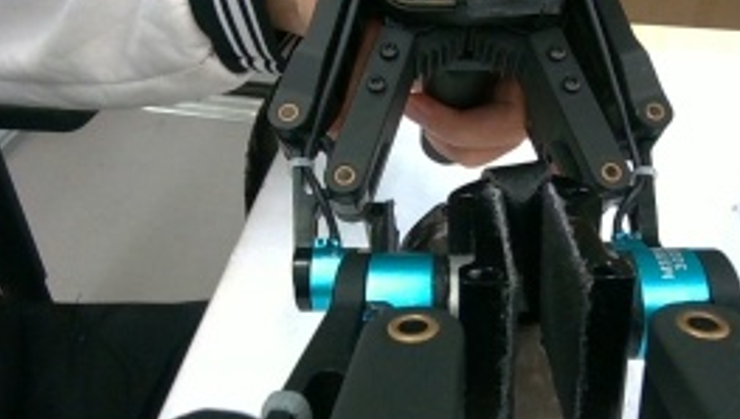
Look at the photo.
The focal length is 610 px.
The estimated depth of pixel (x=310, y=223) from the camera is 0.16 m.
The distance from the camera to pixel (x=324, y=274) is 0.13 m.
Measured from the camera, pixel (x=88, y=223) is 1.46 m away.
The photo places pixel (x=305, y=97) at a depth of 0.16 m.
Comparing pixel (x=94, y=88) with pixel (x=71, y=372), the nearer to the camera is pixel (x=94, y=88).
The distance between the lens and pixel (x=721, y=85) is 0.45 m.
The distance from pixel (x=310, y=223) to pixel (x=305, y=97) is 0.03 m.
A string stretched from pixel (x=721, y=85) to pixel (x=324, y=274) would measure 0.44 m.
